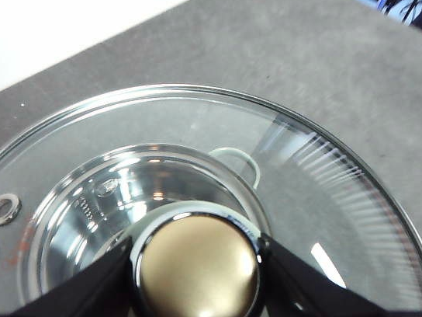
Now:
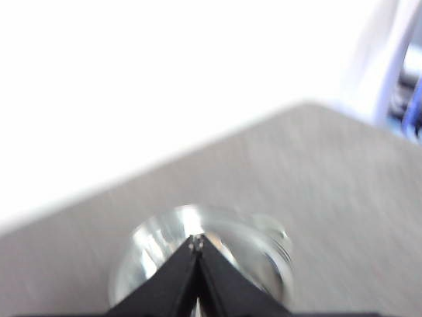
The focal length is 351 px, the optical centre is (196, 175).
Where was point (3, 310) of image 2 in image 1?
out of view
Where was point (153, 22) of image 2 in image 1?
out of view
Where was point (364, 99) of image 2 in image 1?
out of view
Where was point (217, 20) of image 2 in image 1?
out of view
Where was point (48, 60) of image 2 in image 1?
out of view
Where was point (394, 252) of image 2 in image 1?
[374, 166]
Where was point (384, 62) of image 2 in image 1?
out of view
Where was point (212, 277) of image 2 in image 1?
on the gripper
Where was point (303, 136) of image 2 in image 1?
[273, 17]
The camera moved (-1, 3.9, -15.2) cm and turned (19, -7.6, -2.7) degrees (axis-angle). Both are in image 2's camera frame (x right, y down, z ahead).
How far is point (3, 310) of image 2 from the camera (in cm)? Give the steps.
Same point in image 1: out of view, so can't triangulate
Depth ≈ 57.7 cm
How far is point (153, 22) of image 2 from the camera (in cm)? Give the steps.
Same point in image 1: out of view, so can't triangulate
Depth ≈ 72.1 cm
